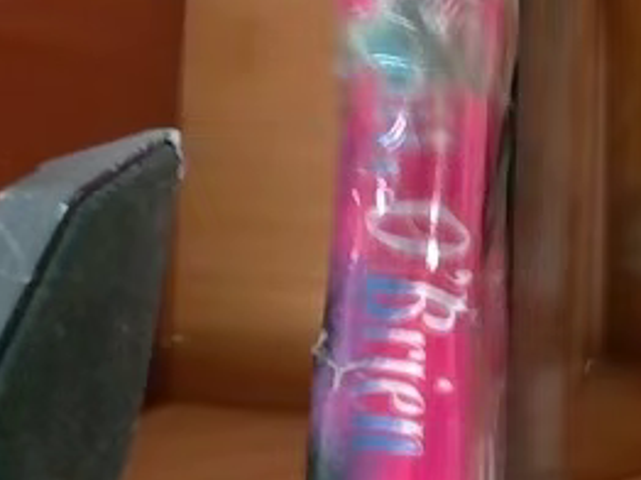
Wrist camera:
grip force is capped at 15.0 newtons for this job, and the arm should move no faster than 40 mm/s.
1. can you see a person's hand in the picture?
no, there's no hand in view.
2. Checking: how far is the book seen at (414, 138) from my camera right now (cm)?
12.1 centimetres
3. What's the depth of the surface at (263, 57) in this frame (cm)?
32.4 centimetres
4. The surface at (620, 180) — depth (cm)?
38.8 centimetres
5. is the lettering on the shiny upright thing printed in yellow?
no, the lettering is white and blue, not yellow.
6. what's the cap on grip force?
the grip force is capped at 15.0 newtons.
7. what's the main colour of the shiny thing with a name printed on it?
it's mostly bright pink.
